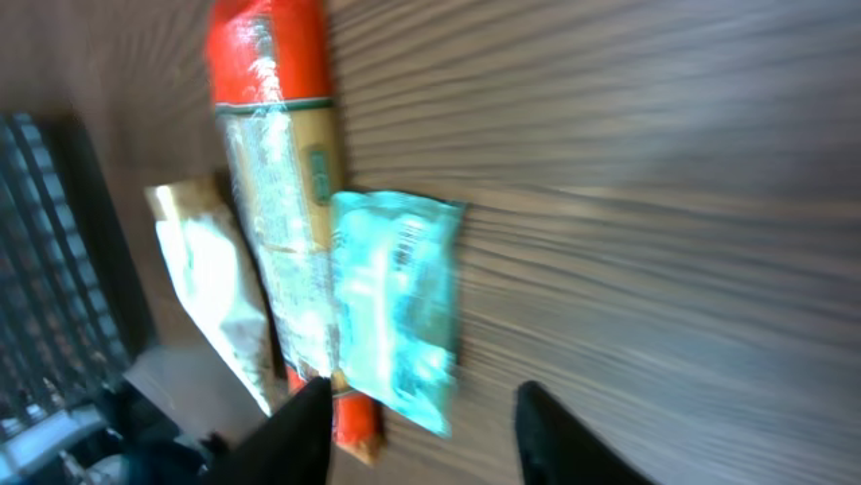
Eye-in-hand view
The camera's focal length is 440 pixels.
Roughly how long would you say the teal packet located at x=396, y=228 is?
Approx. 0.116 metres
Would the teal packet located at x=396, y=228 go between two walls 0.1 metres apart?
Yes
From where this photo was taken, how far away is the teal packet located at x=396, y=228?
Approx. 0.215 metres
